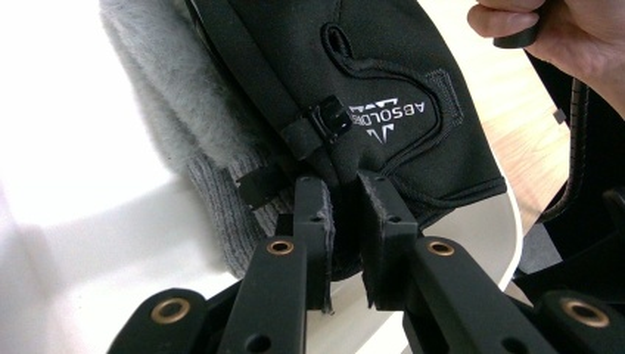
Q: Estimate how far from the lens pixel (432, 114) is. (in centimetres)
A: Roughly 13 centimetres.
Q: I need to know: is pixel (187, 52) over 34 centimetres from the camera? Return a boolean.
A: False
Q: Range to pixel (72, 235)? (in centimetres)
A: Roughly 14 centimetres.
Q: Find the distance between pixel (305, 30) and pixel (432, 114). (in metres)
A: Roughly 0.06 metres.
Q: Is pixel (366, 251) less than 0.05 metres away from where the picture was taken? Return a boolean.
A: False
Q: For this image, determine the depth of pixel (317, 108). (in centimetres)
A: Roughly 10 centimetres.
